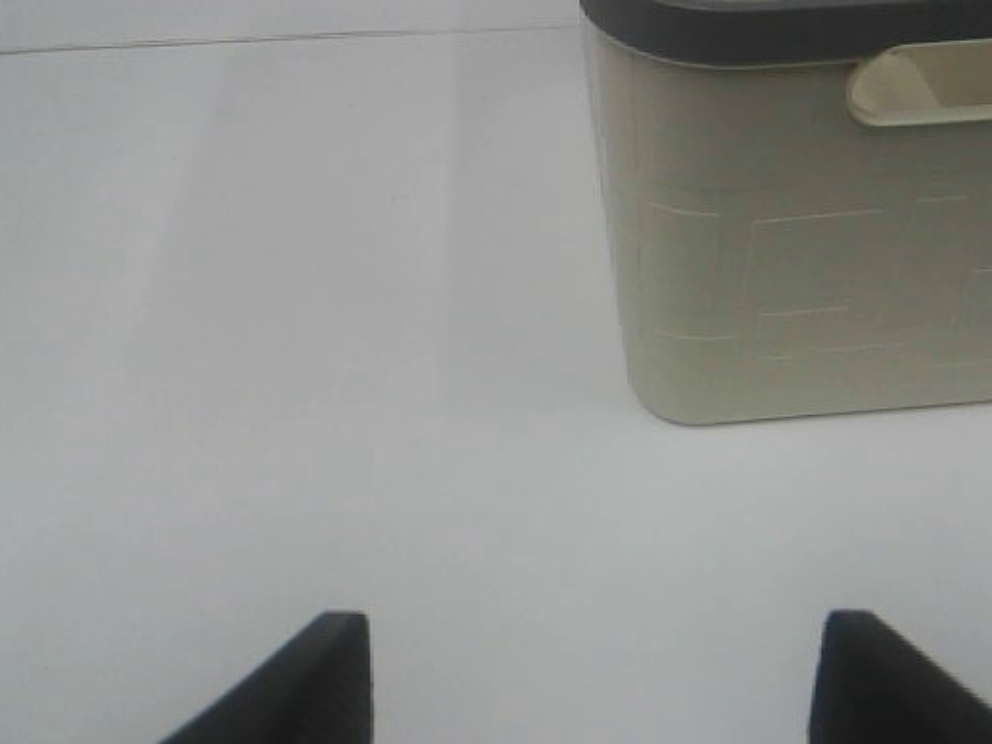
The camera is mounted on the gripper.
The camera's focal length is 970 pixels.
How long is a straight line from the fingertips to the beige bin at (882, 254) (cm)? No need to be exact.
27
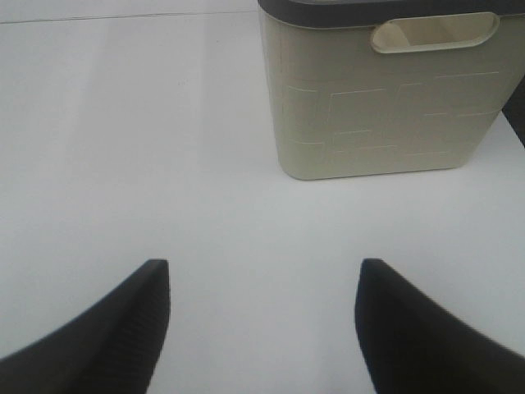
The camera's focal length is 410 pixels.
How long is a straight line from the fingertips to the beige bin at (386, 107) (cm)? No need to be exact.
27
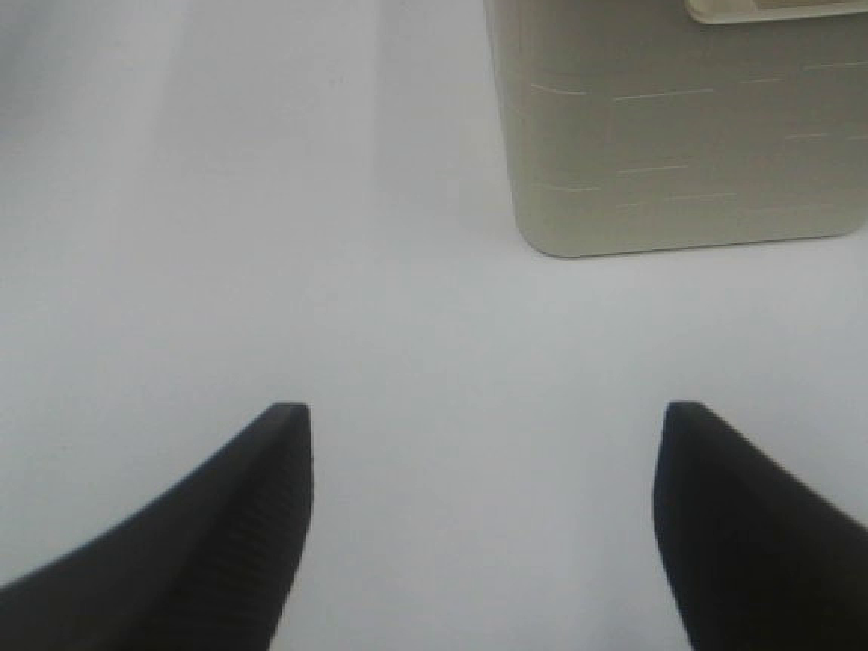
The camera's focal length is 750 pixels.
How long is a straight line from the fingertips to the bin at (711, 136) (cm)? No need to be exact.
28
